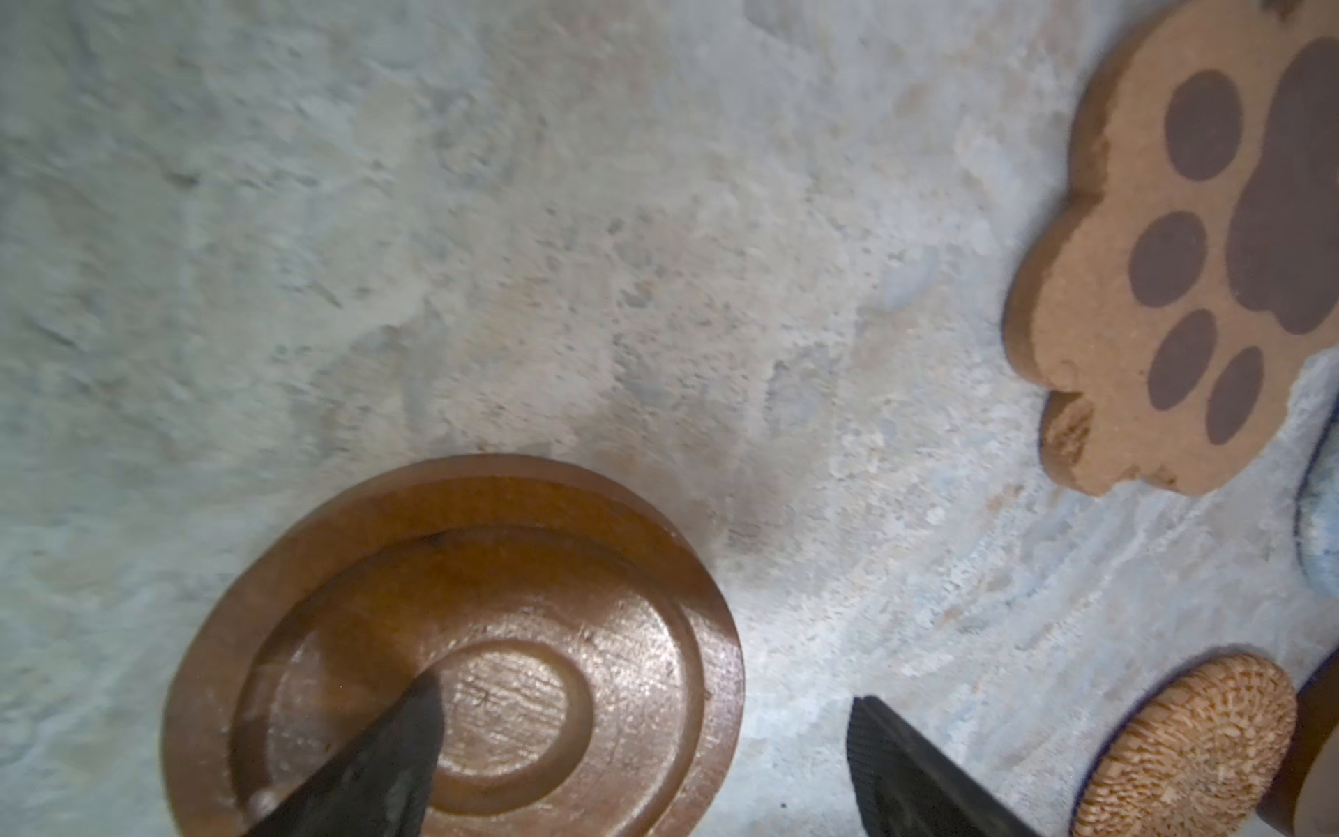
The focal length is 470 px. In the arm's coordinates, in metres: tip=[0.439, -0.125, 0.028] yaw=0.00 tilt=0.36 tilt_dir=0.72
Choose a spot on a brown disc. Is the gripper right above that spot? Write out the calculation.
Brown disc: pixel (495, 570)
Where the gripper would land: (645, 681)
Gap right in the picture ≈ -0.029 m
Gap up in the picture ≈ 0.027 m
Picture right, in the arm's axes = (cos(yaw), sin(yaw)) = (cos(0.00), sin(0.00)) = (1.000, 0.000)
Picture up, in the arm's axes = (-sin(yaw), cos(yaw)) = (0.000, 1.000)
Move = gap right × picture right + gap up × picture up = -0.029 × (1.000, 0.000) + 0.027 × (0.000, 1.000) = (-0.029, 0.027) m
New position = tip + move = (0.439, -0.125) + (-0.029, 0.027) = (0.410, -0.098) m
Length of the move = √((-0.029)² + 0.027²) = 0.040 m
Lined up (within 0.02 m)? 0.040 ≥ 0.02, so no
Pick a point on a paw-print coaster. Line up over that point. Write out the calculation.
Paw-print coaster: pixel (1169, 315)
Where the gripper would land: (645, 681)
Gap right in the picture ≈ 0.132 m
Gap up in the picture ≈ 0.071 m
Picture right, in the arm's axes = (cos(yaw), sin(yaw)) = (cos(0.00), sin(0.00)) = (1.000, 0.000)
Picture up, in the arm's axes = (-sin(yaw), cos(yaw)) = (0.000, 1.000)
Move = gap right × picture right + gap up × picture up = 0.132 × (1.000, 0.000) + 0.071 × (0.000, 1.000) = (0.132, 0.071) m
New position = tip + move = (0.439, -0.125) + (0.132, 0.071) = (0.571, -0.054) m
Length of the move = √(0.132² + 0.071²) = 0.150 m
Lined up before moving (within 0.02 m)? 0.150 ≥ 0.02, so no
